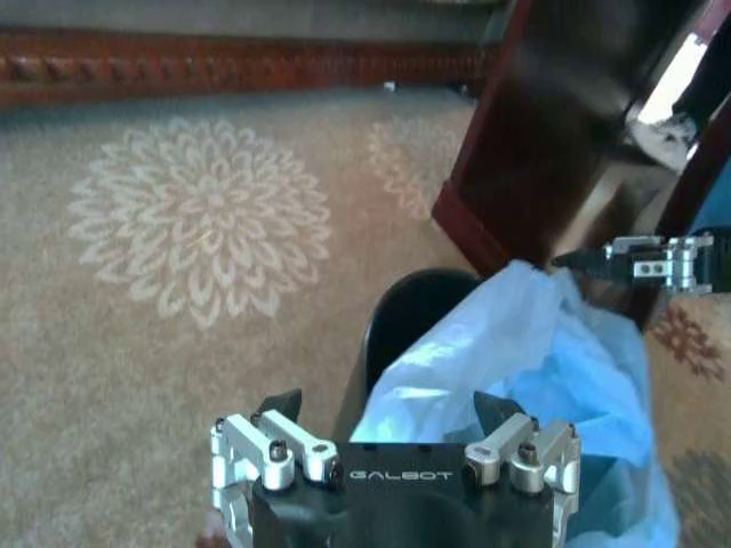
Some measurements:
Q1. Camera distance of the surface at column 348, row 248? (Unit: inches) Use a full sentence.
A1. As far as I can tell, the surface at column 348, row 248 is 29.0 inches from the camera.

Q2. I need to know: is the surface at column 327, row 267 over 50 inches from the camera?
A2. No.

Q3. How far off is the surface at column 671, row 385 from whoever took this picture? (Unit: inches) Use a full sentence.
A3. In this image, the depth of the surface at column 671, row 385 is roughly 32.0 inches.

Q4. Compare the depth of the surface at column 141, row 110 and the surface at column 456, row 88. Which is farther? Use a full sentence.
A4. Comparing how far the surface at column 141, row 110 and the surface at column 456, row 88 are from the camera, the farther is the surface at column 456, row 88.

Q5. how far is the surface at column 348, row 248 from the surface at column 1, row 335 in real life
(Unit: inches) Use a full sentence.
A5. As the crow flies, the surface at column 1, row 335 to the surface at column 348, row 248 is 20.0 inches.

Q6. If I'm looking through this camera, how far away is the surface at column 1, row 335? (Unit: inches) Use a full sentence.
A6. Measured from the camera, the surface at column 1, row 335 is 18.0 inches away.

